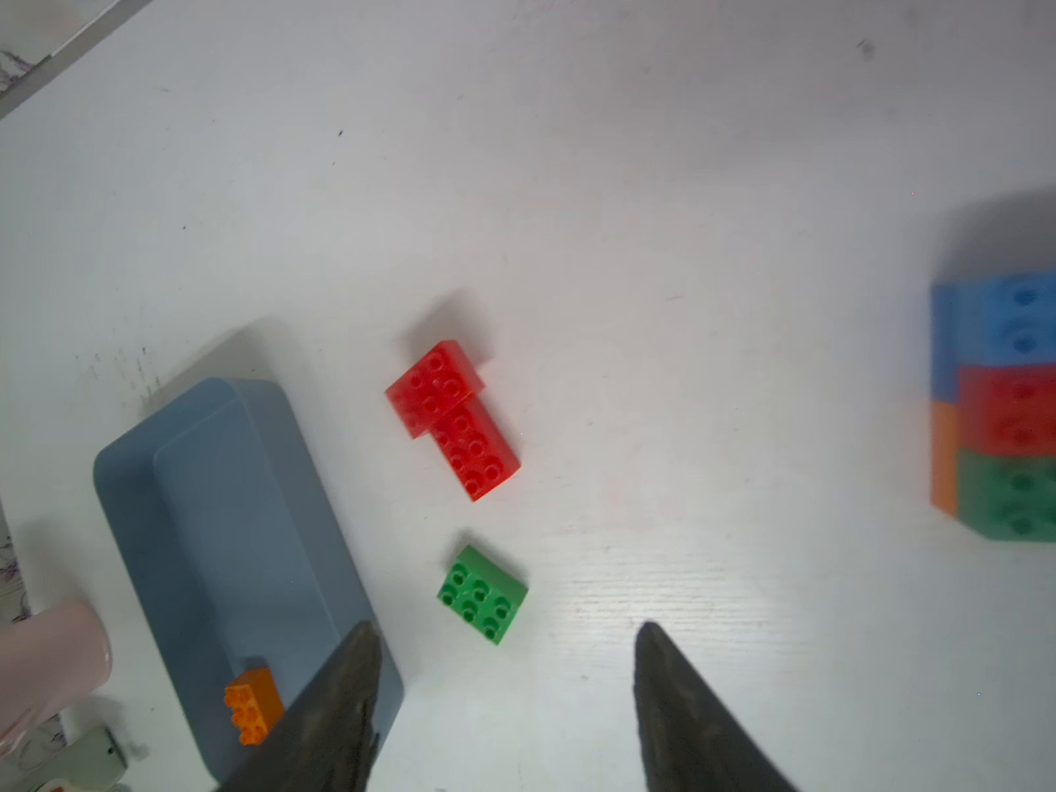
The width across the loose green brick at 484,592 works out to 4.7 cm.
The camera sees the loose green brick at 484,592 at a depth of 27.0 cm.
